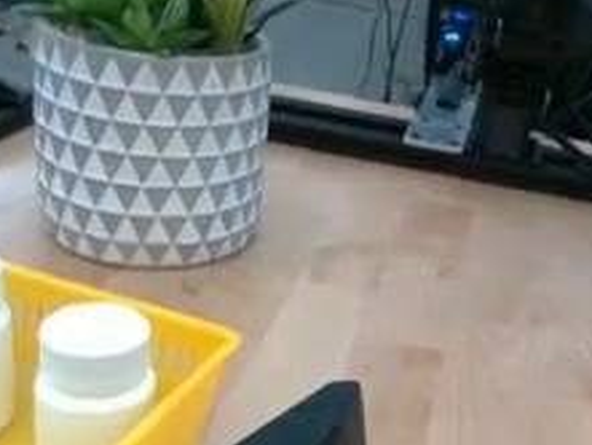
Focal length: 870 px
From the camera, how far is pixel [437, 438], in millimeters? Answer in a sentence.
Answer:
Seen from the camera, pixel [437, 438] lies at a depth of 401 mm.
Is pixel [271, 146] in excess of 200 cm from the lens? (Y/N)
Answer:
N.
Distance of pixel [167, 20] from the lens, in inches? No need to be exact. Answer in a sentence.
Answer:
Pixel [167, 20] is at a depth of 20 in.
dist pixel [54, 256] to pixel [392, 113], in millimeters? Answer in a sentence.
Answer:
The segment joining pixel [54, 256] and pixel [392, 113] has a length of 378 mm.
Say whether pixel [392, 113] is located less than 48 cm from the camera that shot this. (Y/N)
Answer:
N.
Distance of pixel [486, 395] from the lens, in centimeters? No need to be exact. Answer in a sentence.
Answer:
Measured from the camera, pixel [486, 395] is 44 cm away.
